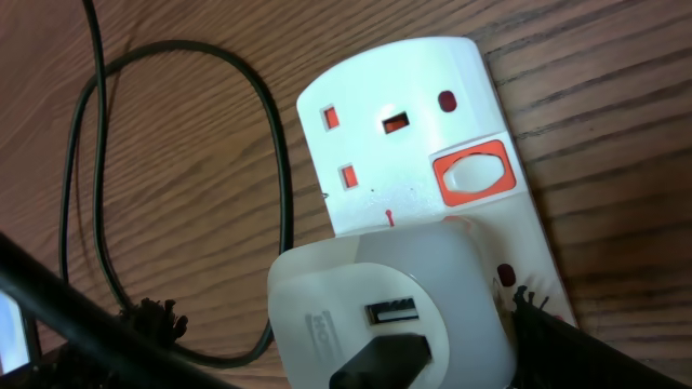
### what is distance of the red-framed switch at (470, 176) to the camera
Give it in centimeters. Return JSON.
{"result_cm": 10.5}

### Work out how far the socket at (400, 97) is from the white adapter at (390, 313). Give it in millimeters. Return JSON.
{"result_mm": 66}

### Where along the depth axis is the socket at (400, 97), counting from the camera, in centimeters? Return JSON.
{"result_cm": 11.2}

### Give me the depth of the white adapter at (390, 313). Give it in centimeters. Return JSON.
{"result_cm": 8.5}

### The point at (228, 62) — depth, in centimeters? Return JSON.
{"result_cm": 18.0}

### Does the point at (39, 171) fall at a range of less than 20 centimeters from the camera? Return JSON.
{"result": false}

